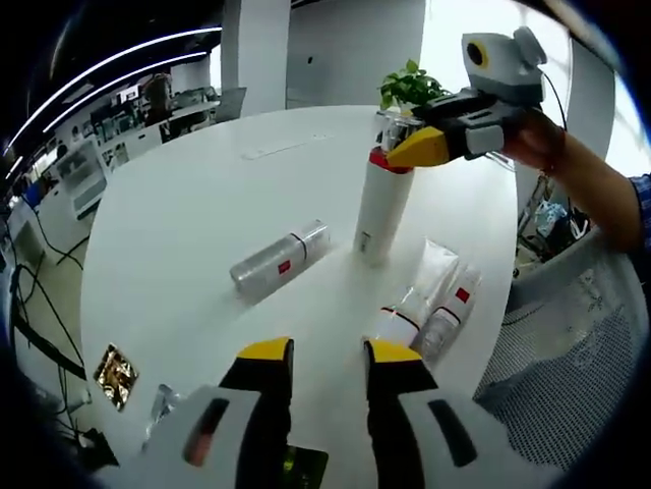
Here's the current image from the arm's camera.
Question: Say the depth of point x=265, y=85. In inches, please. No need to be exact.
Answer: 88 in

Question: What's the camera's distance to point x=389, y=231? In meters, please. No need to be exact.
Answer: 0.21 m

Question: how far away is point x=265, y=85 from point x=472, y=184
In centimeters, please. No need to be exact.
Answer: 295 cm

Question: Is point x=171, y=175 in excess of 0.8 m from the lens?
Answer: No

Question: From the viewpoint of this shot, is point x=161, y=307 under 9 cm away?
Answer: No

